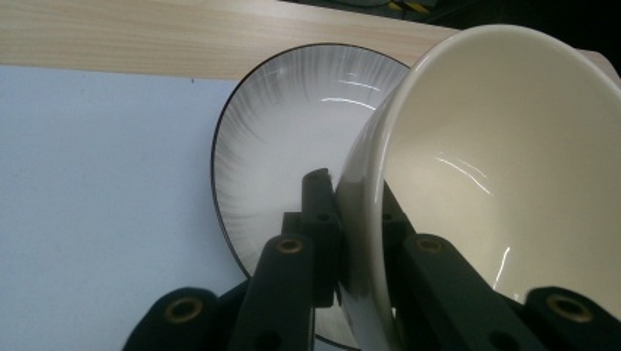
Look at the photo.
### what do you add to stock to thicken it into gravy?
Flour or cornstarch.

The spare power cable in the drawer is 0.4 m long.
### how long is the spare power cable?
The spare power cable is 0.4 m long.

### How far does the camera sit from the bowl at (506,161)?
12.9 cm

### Need depth of the plate at (286,146) from the camera.
19.0 cm

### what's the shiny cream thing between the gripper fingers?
It's a bowl.

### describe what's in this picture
A black gripper holds a cream bowl by its side, with a pale dark-rimmed plate behind it on a white and wood-look surface.

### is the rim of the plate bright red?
No, it's dark.

### Depth of pixel (573,206) from the viewer?
11.4 cm

